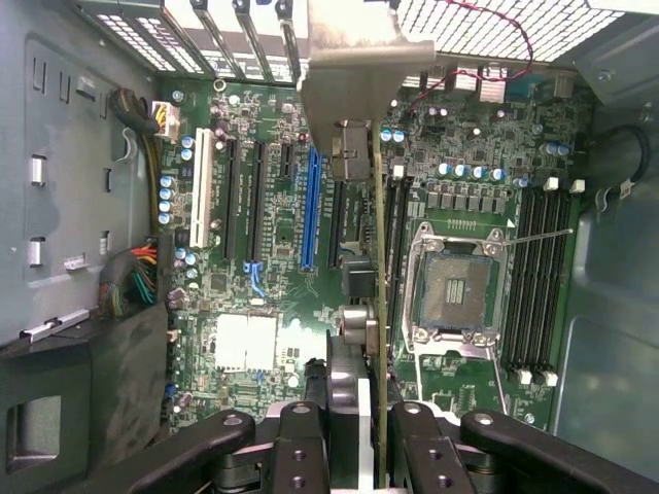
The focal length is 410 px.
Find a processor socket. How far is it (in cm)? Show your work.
Location: (453, 292)
Edges: (447, 351), (459, 236)
Apparent size = sqrt((459 - 447)**2 + (351 - 236)**2) = 116 px
True size ~ 8.8 cm
Depth = focal length * true size / apparent size = 410 * 8.8 / 116 = 31.1 cm
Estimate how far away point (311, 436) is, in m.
0.092
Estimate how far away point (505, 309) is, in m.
0.316
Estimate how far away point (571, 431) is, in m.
0.302
